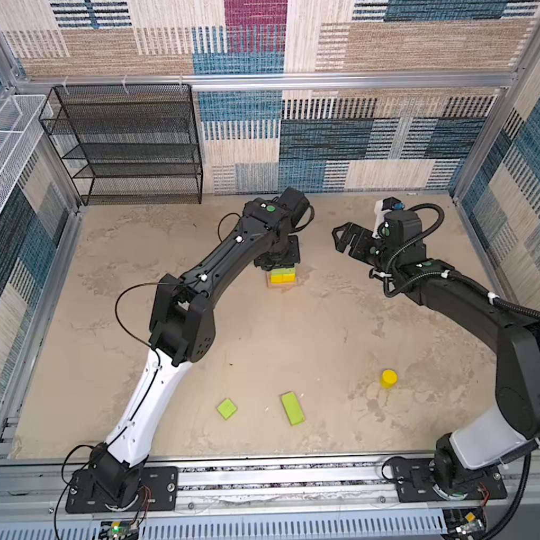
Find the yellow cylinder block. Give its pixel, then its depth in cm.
(389, 377), 85.9 cm
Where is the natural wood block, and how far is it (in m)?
(270, 284), 1.023 m
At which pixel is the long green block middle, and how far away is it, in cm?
(293, 407), 83.5 cm
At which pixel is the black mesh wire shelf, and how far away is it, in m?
(124, 143), 1.120 m
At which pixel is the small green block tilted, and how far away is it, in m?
(226, 407), 0.834 m
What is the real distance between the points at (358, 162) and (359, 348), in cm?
55.0
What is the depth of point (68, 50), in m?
0.906
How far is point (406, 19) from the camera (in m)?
0.870
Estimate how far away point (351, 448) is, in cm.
79.5
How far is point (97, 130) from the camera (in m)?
1.082
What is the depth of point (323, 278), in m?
1.043
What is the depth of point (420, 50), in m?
0.923
